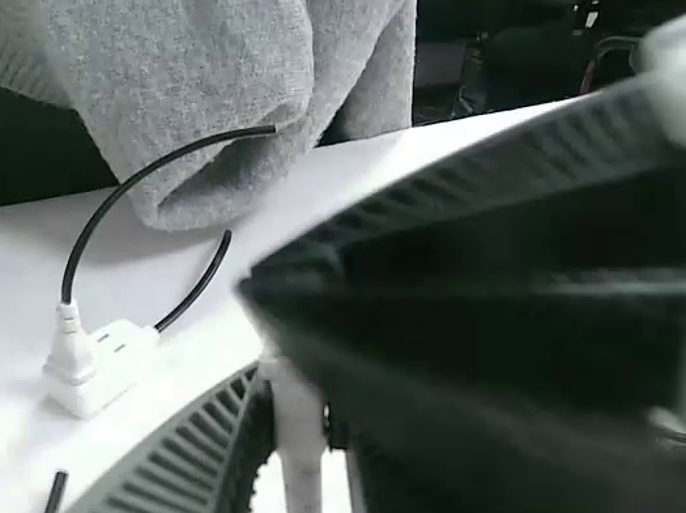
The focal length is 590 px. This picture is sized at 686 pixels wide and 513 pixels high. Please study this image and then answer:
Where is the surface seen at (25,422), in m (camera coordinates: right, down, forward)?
(-0.150, 0.079, 0.275)

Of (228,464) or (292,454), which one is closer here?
(228,464)

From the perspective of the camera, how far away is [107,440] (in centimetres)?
27.0

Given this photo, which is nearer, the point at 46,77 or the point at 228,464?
the point at 228,464

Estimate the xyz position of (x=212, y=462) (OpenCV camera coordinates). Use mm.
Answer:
(-21, 33, 93)

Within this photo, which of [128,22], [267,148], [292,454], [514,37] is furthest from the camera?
[514,37]

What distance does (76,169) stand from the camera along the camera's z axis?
45.3 cm

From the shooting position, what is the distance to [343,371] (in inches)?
2.61

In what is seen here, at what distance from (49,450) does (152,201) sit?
0.485ft

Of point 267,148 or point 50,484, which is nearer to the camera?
point 50,484

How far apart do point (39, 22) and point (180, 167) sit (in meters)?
0.107

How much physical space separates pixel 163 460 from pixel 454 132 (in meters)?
0.541

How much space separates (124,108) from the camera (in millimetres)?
331

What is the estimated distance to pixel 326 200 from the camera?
466mm

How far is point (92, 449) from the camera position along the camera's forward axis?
0.265 metres

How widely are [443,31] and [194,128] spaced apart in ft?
5.767

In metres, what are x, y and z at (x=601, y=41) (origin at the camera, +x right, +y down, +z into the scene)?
(0.652, -0.544, 1.522)

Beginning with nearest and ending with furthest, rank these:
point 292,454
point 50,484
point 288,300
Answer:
point 288,300, point 292,454, point 50,484

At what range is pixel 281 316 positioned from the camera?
7.6cm

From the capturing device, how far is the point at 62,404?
283mm

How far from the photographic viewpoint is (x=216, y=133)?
337mm

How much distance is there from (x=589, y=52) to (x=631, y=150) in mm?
1691
